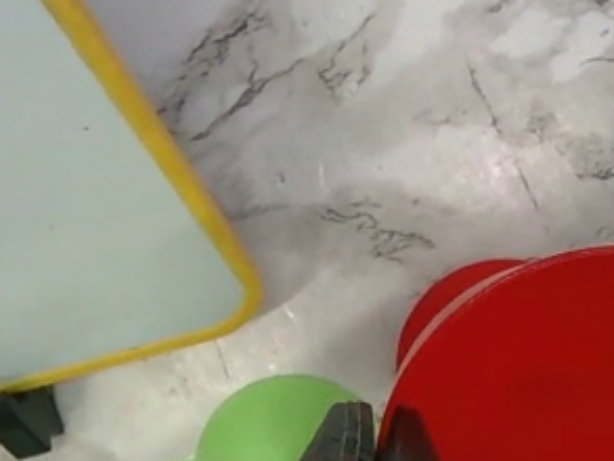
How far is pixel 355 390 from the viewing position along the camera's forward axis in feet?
0.965

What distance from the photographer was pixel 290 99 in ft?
0.975

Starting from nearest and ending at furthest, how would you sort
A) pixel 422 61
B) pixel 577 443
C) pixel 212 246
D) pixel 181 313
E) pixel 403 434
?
pixel 403 434
pixel 577 443
pixel 212 246
pixel 181 313
pixel 422 61

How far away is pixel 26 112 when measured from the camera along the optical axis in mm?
199

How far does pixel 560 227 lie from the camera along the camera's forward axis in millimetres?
280

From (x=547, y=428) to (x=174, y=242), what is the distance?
0.121m

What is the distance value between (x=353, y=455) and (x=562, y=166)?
0.195 m

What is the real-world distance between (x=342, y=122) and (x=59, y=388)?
0.470 feet

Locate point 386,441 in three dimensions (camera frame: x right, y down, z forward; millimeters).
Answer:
(12, 31, 120)

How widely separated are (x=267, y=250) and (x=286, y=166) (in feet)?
0.100

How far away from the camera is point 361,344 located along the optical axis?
293mm

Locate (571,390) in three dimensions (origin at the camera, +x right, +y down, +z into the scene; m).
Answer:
(0.055, 0.033, 0.163)

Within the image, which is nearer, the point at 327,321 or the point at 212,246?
the point at 212,246

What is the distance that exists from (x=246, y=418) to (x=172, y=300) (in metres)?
0.060

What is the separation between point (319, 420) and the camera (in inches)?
11.36

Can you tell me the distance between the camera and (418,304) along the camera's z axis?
28.9cm

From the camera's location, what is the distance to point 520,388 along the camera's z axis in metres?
0.165

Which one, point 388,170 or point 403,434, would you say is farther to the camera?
point 388,170

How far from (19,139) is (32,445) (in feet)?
0.433

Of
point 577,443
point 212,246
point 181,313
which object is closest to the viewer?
point 577,443

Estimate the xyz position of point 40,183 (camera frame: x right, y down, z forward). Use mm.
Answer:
(-66, -11, 217)

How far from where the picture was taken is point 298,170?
29.7 centimetres

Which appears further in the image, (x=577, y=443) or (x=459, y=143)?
(x=459, y=143)
